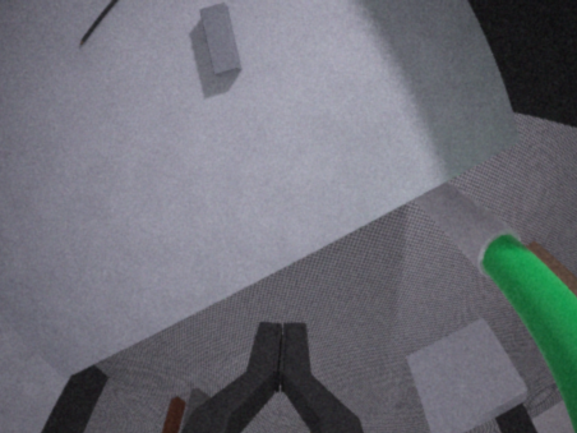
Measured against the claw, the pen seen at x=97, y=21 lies left.
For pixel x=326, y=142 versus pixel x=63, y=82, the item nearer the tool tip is pixel x=326, y=142.
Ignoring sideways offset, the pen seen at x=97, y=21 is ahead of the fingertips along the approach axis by 9.7 inches.
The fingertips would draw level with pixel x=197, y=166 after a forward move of 10.2 inches.
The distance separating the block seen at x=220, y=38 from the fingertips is 12.0 inches.
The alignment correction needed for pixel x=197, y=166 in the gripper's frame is 5.0 inches left and 0.8 inches up.
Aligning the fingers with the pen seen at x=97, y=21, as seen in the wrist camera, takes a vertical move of 9.4 inches up.
